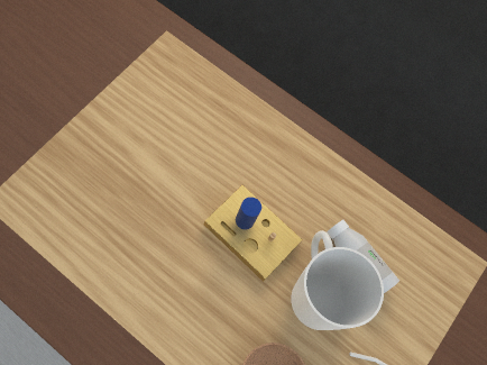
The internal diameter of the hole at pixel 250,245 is 0.022 metres.
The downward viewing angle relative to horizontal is 66°.
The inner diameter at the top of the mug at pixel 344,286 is 0.093 metres.
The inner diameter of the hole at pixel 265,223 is 0.012 metres.
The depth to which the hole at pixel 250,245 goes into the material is 0.007 metres.
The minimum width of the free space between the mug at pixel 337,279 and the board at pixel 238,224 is 0.018 metres.
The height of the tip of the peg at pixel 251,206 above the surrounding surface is 0.058 metres.
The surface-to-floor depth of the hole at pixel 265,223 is 0.009 metres.
